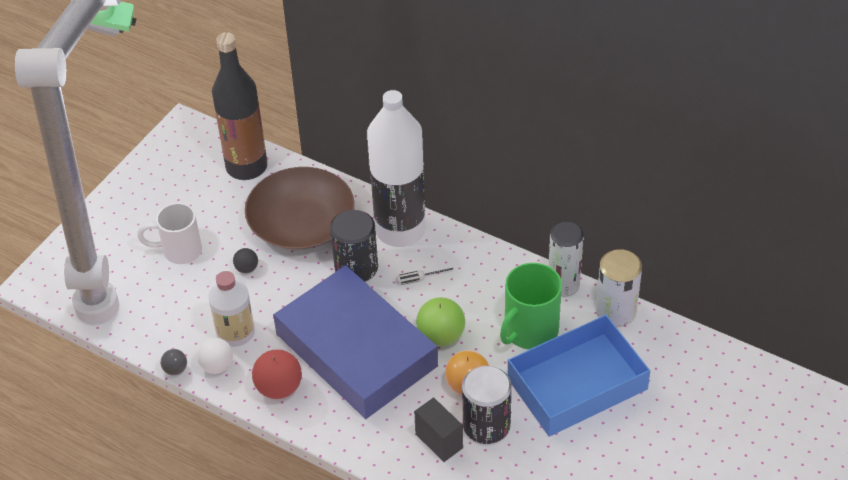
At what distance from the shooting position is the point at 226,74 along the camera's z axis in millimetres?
2609

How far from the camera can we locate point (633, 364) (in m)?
2.462

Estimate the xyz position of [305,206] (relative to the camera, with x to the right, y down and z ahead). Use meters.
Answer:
(-0.206, -0.058, 2.722)

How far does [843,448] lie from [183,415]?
1582mm

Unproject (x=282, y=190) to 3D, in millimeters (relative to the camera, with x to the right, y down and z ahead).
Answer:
(-247, -87, 2735)

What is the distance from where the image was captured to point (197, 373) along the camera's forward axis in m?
2.499

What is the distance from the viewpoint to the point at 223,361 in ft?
8.082

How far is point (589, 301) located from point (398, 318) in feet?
1.063

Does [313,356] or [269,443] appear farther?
[269,443]

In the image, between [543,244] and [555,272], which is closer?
[555,272]

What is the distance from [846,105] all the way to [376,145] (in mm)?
766

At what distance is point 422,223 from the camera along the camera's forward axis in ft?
8.697

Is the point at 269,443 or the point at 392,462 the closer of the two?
the point at 392,462

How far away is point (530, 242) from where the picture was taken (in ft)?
10.628

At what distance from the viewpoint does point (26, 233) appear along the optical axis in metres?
3.804

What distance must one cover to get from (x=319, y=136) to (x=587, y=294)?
0.989m

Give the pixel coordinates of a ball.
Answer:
(245, 260)

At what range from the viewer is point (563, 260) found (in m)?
2.507

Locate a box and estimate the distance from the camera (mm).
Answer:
(438, 429), 2338 mm
